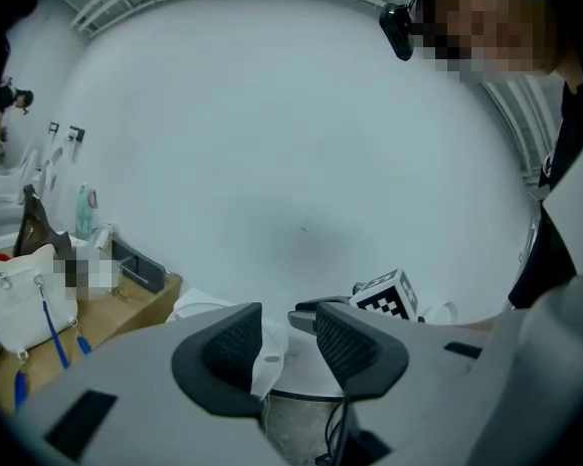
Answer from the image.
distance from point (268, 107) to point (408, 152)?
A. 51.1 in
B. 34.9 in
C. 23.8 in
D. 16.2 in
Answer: C
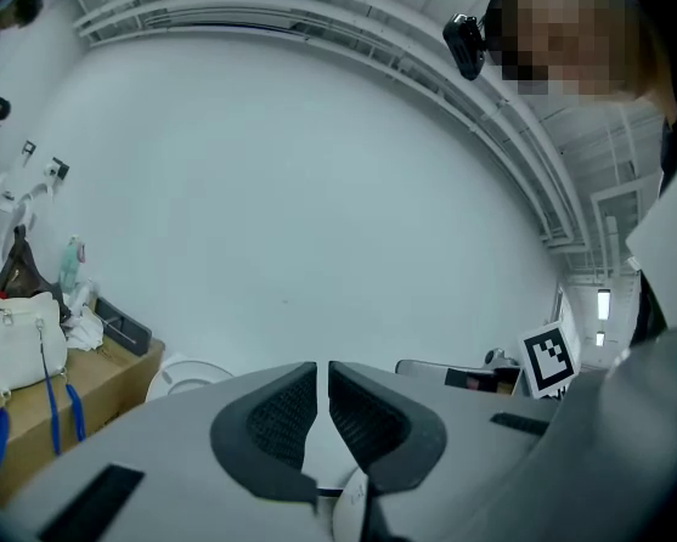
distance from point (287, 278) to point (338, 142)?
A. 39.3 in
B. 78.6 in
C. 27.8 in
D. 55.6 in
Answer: C
